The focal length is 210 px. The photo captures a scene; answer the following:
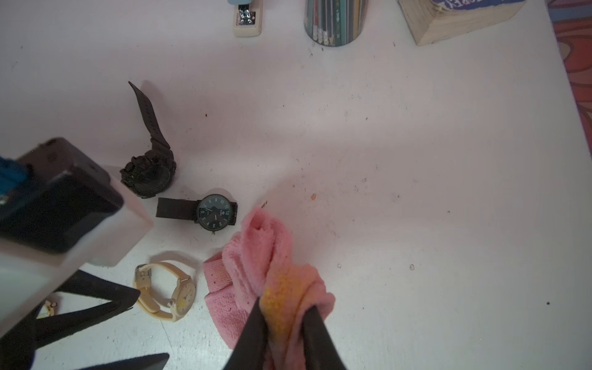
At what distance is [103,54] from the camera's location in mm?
312

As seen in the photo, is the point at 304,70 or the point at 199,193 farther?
the point at 304,70

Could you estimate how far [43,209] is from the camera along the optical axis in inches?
3.12

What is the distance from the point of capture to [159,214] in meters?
0.227

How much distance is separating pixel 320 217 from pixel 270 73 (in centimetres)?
19.4

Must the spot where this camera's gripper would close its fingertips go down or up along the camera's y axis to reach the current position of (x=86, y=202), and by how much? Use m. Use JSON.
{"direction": "up", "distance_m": 0.043}

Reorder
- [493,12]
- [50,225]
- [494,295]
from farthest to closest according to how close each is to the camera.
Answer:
[493,12] → [494,295] → [50,225]

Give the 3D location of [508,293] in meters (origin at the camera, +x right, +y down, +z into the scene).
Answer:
(0.229, 0.105, 0.213)

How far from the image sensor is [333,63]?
28.3cm

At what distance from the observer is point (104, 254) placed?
10.4 cm

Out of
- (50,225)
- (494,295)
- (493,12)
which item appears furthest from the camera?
(493,12)

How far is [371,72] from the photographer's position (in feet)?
0.906

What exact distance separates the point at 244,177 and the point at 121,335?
211mm

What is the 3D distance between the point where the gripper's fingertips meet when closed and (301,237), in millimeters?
144

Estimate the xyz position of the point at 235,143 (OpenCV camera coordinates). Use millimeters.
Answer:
(-65, -50, 268)

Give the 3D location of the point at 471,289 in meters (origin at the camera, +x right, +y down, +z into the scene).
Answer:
(0.194, 0.102, 0.216)

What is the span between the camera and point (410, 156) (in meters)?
0.249

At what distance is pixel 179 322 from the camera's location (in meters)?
0.228

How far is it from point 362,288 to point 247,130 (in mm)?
221

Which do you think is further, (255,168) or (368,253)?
(255,168)

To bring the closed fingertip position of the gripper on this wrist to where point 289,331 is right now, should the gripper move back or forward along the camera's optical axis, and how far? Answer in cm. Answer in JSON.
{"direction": "back", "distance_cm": 2.2}

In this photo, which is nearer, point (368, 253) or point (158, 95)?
point (368, 253)

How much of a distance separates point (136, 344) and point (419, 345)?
30.0cm

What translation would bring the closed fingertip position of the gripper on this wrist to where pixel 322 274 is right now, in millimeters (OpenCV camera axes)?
(40, 42, 133)

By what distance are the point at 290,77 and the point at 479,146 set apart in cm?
24.6

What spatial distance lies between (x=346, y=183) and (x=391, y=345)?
16.2cm

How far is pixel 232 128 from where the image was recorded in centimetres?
27.2
